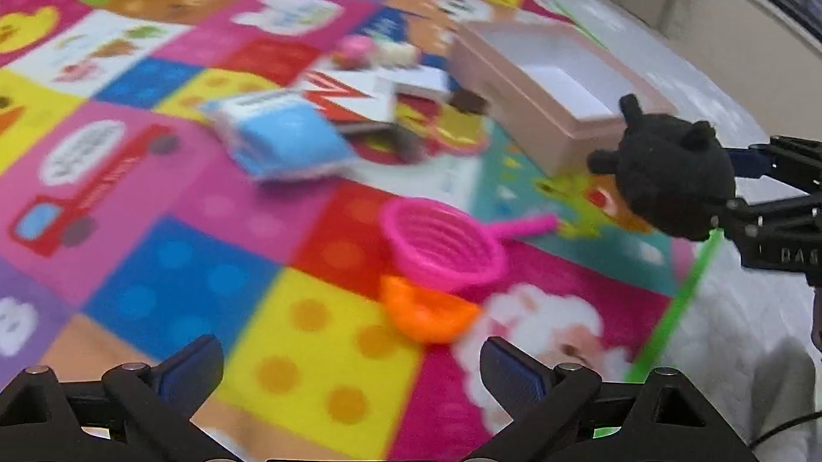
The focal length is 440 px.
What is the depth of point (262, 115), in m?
0.314
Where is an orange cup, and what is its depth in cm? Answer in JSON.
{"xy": [425, 310], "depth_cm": 24.6}
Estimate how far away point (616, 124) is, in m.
0.347
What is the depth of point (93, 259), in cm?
26.1
